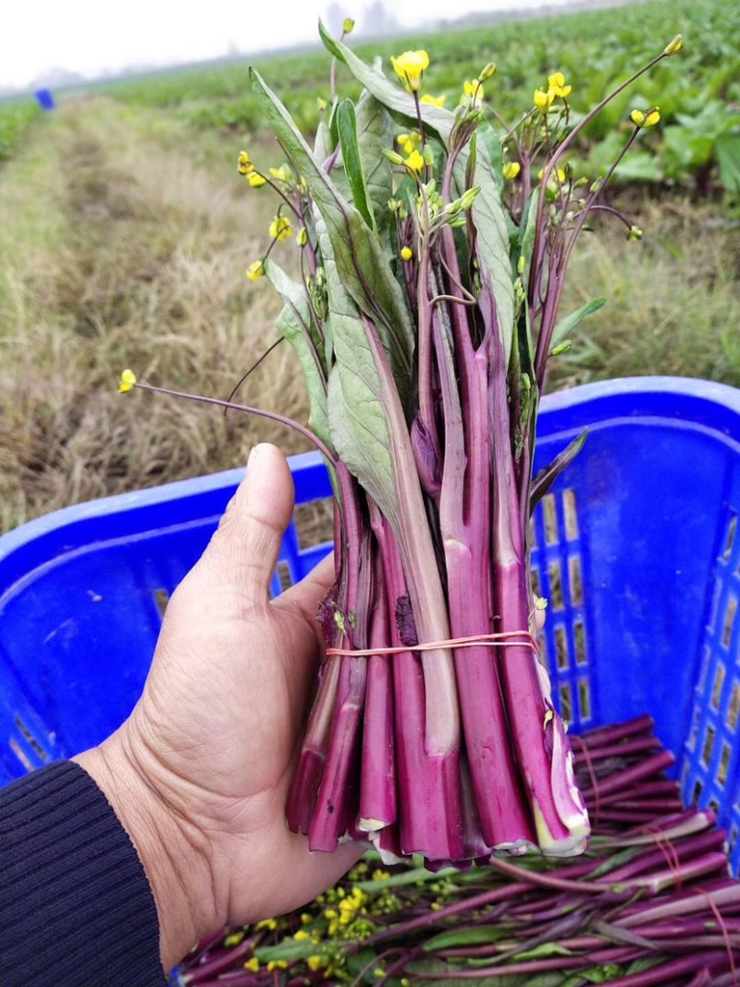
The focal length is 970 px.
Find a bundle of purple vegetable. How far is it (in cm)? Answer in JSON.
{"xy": [429, 455], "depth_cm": 37.1}
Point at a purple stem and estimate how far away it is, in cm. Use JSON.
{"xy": [379, 722], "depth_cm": 35.5}
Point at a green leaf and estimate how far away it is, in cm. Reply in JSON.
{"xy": [348, 240], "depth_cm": 35.0}
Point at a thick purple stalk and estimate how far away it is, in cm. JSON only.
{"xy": [475, 605], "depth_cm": 35.2}
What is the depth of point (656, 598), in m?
0.52
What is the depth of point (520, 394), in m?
0.37
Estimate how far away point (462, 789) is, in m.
0.35
